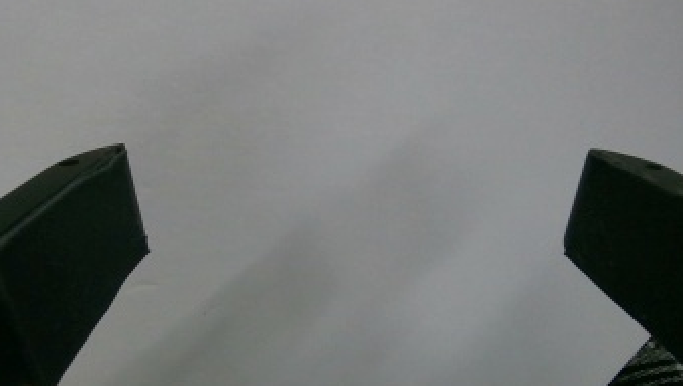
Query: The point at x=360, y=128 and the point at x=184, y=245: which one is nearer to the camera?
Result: point at x=184, y=245
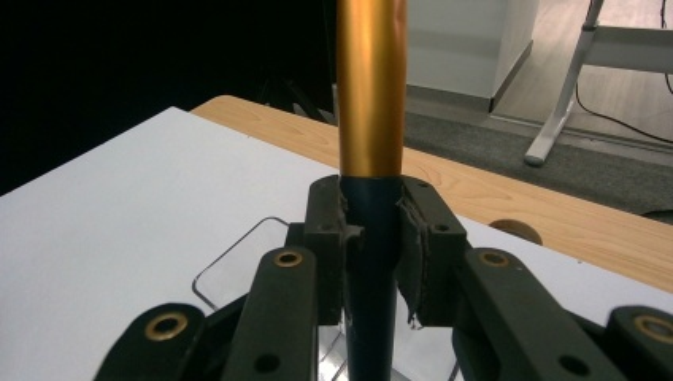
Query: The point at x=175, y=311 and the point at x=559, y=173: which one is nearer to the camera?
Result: point at x=175, y=311
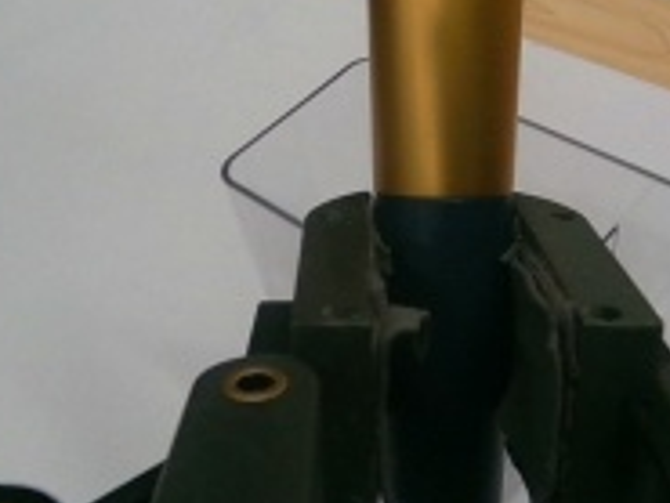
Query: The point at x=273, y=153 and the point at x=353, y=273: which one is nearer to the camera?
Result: point at x=353, y=273
